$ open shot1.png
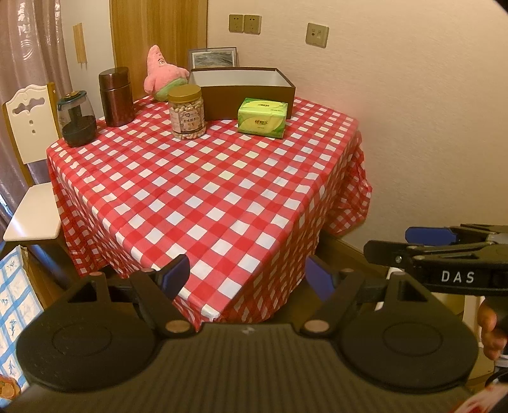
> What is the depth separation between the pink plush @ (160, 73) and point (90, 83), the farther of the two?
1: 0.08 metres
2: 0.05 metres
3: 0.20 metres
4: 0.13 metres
4
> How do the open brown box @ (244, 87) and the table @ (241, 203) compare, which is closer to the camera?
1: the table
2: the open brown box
1
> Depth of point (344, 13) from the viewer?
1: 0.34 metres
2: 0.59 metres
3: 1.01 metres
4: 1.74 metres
2
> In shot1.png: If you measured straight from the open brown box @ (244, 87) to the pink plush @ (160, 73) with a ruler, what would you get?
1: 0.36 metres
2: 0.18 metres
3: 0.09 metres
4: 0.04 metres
1
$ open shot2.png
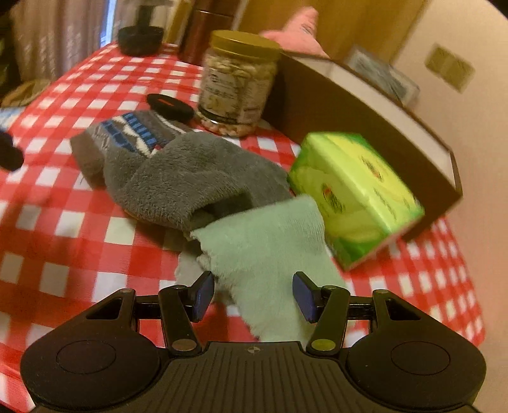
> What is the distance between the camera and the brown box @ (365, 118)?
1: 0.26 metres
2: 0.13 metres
1
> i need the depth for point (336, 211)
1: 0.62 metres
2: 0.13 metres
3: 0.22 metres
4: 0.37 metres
3
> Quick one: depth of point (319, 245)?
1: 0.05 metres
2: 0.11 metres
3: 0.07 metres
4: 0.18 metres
4
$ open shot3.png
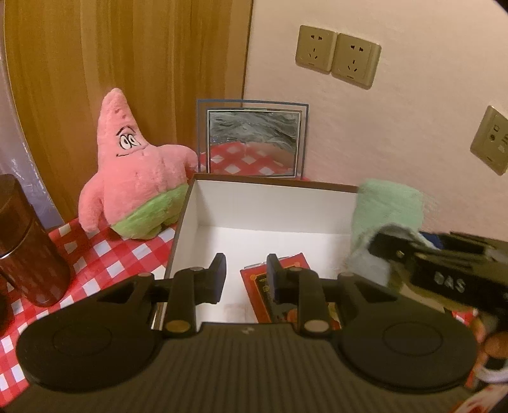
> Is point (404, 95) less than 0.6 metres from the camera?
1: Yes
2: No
1
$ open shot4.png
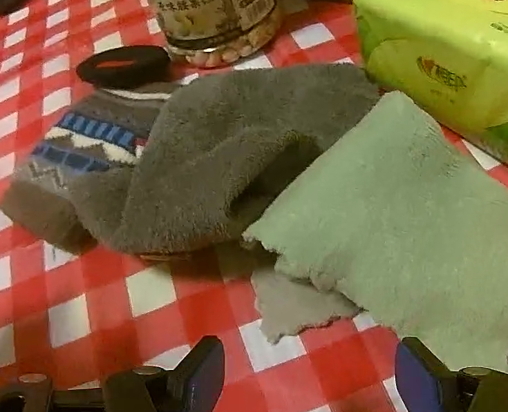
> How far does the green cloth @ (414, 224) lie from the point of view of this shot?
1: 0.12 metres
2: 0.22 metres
2
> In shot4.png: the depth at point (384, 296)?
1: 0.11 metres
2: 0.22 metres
2
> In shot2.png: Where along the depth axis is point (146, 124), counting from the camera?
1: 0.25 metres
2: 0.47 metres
1
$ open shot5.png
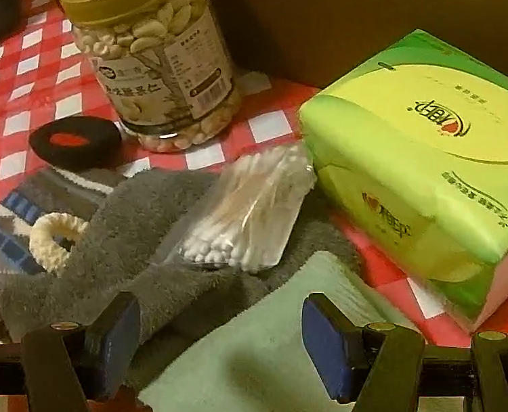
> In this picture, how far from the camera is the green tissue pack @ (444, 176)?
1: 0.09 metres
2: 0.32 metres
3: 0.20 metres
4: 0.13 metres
3
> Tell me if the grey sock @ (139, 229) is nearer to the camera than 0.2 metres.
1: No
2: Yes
1
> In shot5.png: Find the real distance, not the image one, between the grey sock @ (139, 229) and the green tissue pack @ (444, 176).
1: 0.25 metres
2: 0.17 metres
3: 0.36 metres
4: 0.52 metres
2
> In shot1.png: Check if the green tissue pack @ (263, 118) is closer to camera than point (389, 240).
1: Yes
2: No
1
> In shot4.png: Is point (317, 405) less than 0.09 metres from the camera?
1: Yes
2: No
2
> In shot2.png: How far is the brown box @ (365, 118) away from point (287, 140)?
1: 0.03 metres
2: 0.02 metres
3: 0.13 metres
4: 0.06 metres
3
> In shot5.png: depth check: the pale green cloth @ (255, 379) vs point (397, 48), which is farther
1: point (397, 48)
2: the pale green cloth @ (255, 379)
1
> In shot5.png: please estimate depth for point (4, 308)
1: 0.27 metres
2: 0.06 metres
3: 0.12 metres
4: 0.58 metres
1
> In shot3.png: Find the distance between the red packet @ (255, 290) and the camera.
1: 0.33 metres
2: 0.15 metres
1
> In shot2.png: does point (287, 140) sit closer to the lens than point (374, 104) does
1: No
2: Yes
2
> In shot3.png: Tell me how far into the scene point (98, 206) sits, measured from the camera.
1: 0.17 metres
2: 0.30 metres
2
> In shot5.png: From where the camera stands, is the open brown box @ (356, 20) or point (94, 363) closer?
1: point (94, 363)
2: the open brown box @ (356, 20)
1
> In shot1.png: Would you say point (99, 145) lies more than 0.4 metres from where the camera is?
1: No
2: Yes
2
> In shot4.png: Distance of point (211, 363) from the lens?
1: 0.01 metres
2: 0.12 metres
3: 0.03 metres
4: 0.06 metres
2
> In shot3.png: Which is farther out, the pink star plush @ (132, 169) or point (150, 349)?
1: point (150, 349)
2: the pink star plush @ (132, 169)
2
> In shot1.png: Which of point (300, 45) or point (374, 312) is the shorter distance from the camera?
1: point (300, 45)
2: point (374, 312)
2
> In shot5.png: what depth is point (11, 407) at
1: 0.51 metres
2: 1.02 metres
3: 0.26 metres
3
